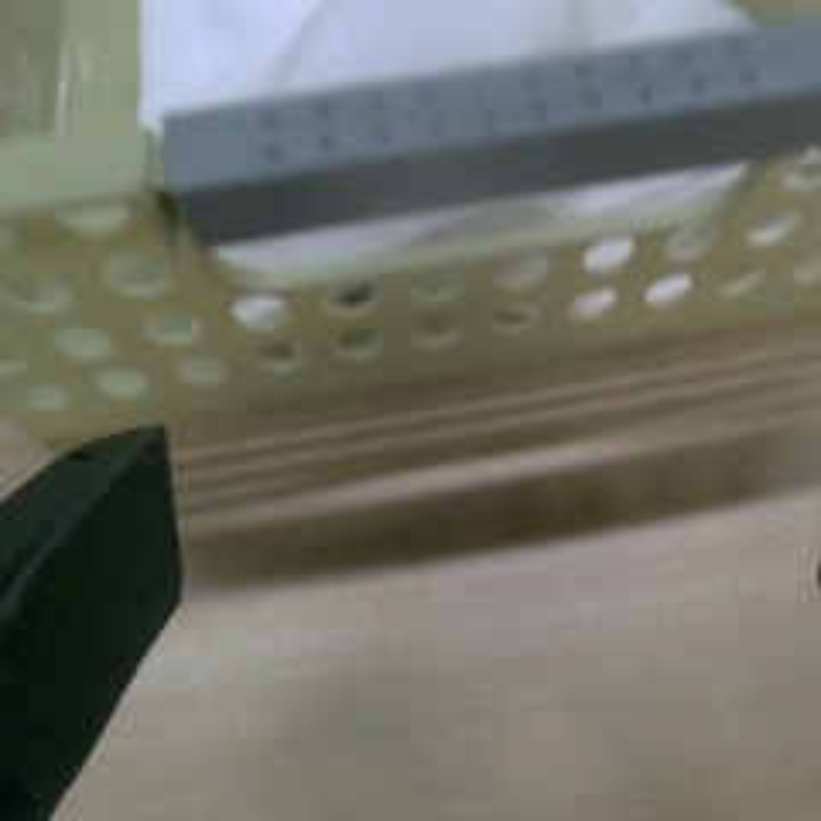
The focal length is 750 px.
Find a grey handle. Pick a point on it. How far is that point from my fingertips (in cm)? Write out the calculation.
Where the fingertips would meet: at (487, 460), depth ~ 11.4 cm
Grey handle: at (504, 121), depth ~ 8.2 cm
Forward = object depth - fingertip depth = 8.2 - 11.4 = -3.2 cm
Right of the fingertips ~ -0.1 cm
Down from the fingertips ~ -4.0 cm
Distance = sqrt(forward**2 + right**2 + down**2) = sqrt((-3.2)**2 + (-0.1)**2 + (-4.0)**2) = 5.1 cm
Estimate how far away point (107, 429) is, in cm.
15.7
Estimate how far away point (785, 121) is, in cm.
8.7
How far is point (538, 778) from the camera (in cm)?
12.9
